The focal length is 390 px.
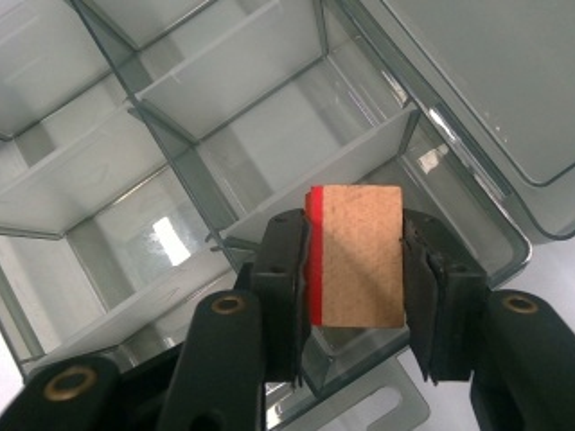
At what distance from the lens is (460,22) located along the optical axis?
134 millimetres

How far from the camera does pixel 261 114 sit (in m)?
0.151

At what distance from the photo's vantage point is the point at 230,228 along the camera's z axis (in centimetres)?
10.5

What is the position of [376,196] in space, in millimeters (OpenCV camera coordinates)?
(20, -4, 86)

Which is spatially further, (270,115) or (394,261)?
(270,115)

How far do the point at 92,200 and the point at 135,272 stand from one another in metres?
0.031

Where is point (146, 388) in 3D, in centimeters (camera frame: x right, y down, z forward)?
(-2.2, 2.7, 6.2)

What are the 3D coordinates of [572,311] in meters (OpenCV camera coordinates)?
(0.096, 0.033, 0.124)

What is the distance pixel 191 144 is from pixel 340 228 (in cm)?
8.6

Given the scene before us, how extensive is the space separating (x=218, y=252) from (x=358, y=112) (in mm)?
74

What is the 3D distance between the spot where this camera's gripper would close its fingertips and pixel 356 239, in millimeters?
26

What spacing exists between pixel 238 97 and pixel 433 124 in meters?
0.070

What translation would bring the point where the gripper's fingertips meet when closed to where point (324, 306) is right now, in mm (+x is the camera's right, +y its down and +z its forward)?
(-10, 13, -27)

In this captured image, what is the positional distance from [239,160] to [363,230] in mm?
77

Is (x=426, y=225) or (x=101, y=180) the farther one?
(x=101, y=180)

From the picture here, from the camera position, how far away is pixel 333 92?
0.147m

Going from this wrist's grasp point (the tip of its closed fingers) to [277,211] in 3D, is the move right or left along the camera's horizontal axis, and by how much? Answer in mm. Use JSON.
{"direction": "left", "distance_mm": 20}

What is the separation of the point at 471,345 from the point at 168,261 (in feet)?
0.376

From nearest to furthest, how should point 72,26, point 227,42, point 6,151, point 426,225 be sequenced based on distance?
point 426,225 < point 227,42 < point 72,26 < point 6,151

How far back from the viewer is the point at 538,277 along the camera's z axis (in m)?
0.127

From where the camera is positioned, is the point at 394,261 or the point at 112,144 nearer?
the point at 394,261

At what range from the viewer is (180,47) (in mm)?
161

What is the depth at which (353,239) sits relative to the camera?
0.086m

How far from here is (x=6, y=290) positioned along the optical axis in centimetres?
12.1

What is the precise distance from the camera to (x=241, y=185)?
14.9cm

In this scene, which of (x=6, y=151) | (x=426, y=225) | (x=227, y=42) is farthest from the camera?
(x=6, y=151)

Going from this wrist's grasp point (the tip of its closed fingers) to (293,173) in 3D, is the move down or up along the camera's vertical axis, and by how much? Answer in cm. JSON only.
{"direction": "up", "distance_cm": 2.2}
